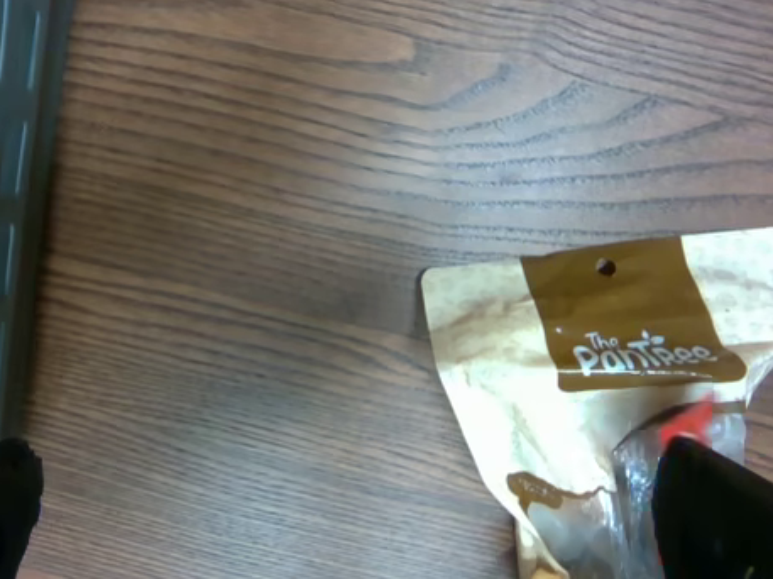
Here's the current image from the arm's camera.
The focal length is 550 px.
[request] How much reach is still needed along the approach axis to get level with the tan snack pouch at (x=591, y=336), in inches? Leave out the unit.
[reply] 4.8
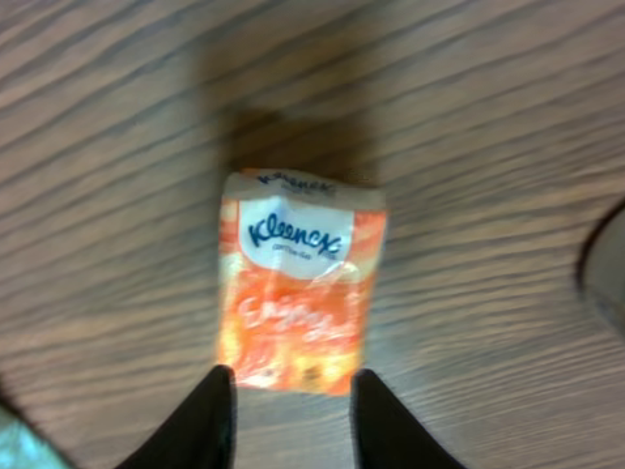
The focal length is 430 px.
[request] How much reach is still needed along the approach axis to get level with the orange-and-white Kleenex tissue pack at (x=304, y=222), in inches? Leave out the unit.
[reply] 1.3
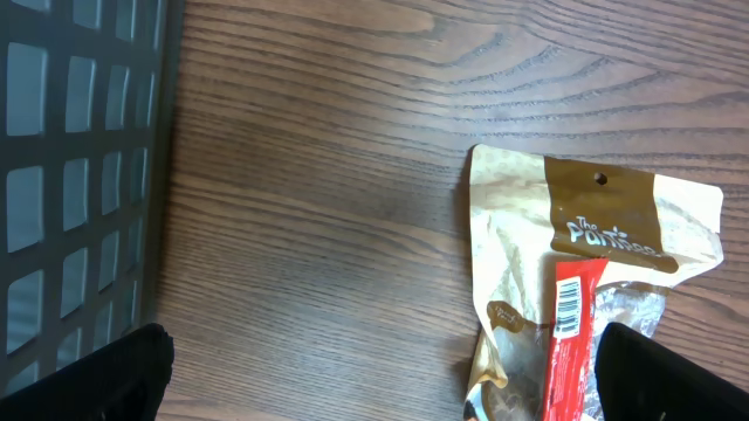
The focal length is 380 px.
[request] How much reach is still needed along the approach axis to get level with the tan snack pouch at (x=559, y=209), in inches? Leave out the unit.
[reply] 4.8
